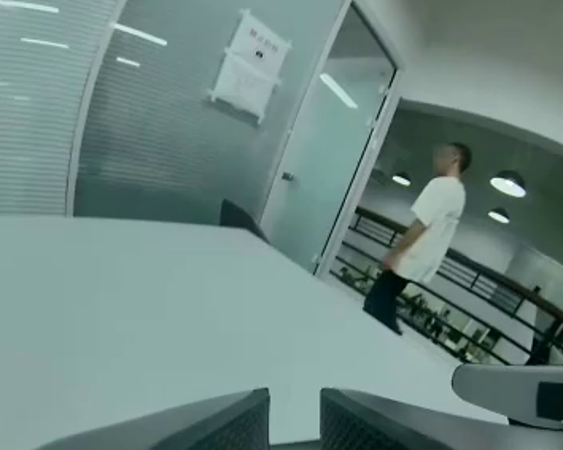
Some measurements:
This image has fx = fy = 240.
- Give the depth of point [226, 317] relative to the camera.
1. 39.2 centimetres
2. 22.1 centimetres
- 1
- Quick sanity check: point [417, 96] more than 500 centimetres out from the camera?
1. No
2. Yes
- 1
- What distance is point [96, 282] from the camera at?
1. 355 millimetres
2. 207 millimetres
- 1
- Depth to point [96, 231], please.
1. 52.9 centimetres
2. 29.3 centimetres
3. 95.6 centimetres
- 1
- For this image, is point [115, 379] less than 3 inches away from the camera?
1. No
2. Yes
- 1
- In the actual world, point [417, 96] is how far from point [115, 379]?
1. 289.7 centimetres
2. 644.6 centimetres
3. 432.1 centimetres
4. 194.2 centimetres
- 1
